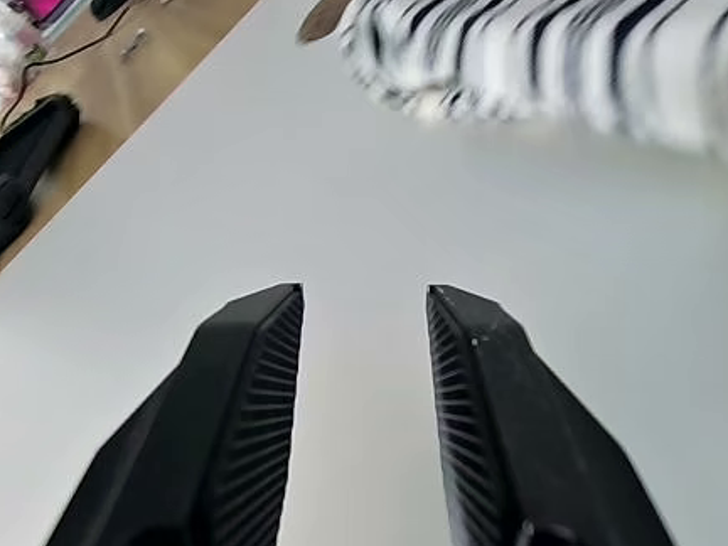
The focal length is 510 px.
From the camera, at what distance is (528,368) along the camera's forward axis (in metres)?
0.07

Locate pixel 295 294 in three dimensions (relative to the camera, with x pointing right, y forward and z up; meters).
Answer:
(-0.013, 0.096, -0.004)

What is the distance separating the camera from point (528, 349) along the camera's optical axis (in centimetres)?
6.9

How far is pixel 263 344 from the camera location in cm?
7.1

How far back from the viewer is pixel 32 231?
0.39m

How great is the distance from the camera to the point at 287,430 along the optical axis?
7.7 cm

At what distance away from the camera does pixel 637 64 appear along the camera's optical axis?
8.8 cm

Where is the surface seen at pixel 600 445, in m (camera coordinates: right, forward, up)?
(0.027, 0.058, -0.020)

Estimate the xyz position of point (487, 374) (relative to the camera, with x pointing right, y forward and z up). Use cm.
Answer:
(1.6, 6.4, -1.3)

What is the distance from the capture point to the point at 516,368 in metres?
0.07

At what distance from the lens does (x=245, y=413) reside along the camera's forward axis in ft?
0.20

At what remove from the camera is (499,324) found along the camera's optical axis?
0.07 m
